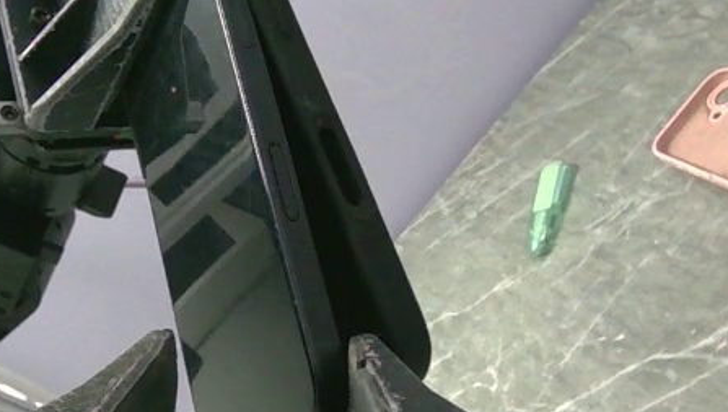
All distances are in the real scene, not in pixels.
Going straight from the point at (639, 18) to the point at (663, 282) covers 28.0 centimetres.
Looking at the point at (676, 300) and the point at (201, 385), the one further back is the point at (676, 300).
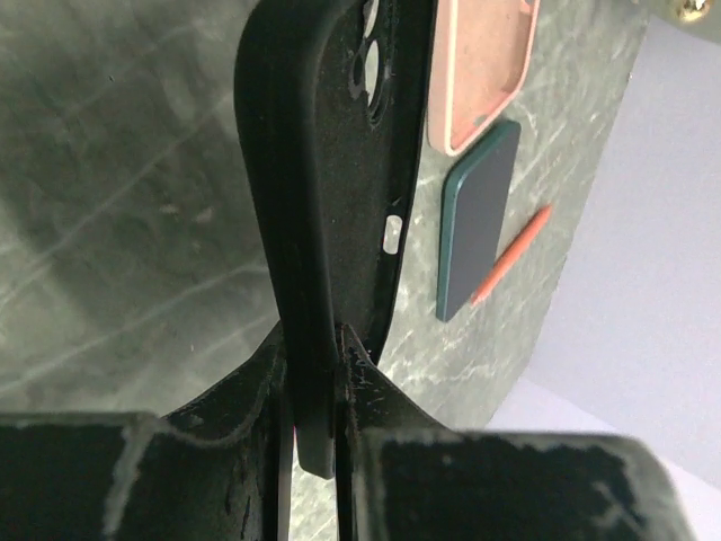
Going straight from the point at (572, 339) to the point at (220, 358) covers 79.6 centimetres.
Looking at the point at (60, 302) and the point at (454, 178), the one further back is the point at (454, 178).
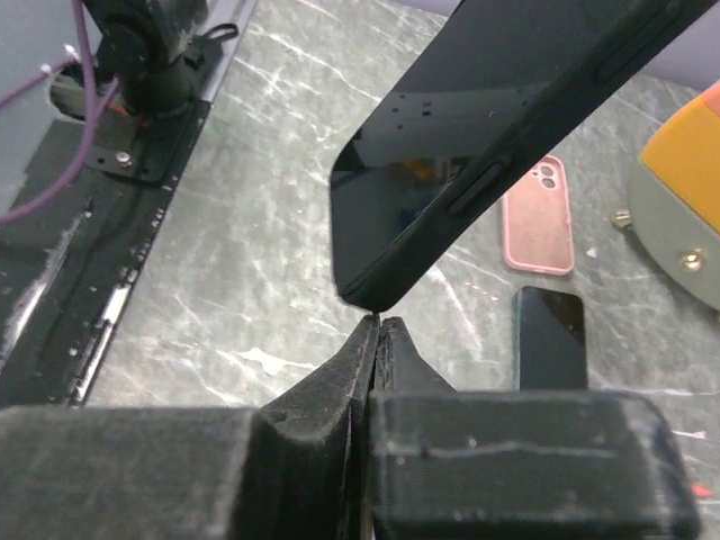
Going straight from the point at (462, 206) to the point at (610, 63) covers 4.1 centimetres.
Looking at the point at (462, 206) and the point at (484, 348), the one further back is the point at (484, 348).
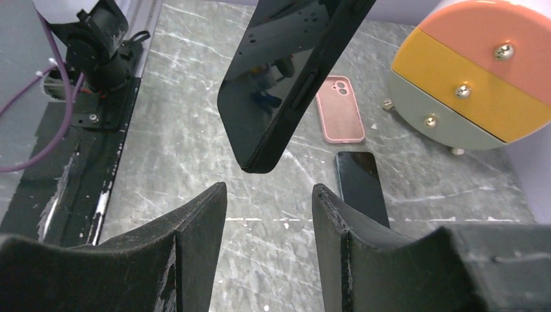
Going straight from the point at (193, 126) to the point at (196, 143) covers 3.4 centimetres.
